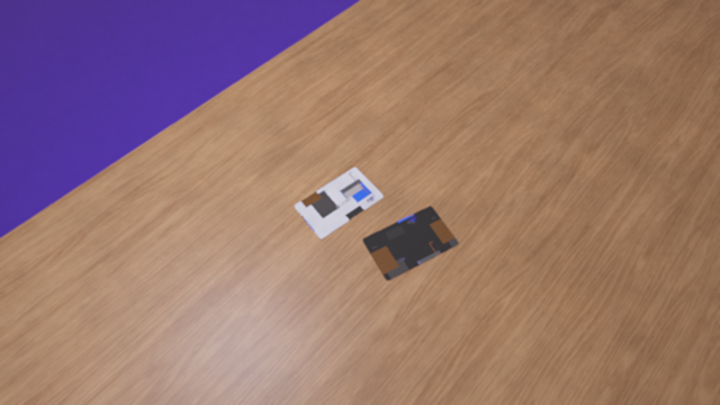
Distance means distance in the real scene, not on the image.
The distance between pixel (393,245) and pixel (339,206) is 0.076m.
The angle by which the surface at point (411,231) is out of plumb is 90 degrees.
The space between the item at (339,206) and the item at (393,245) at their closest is 0.027m.
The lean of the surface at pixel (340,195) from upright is 90 degrees.
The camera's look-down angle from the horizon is 57 degrees.
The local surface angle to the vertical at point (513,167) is 90 degrees.
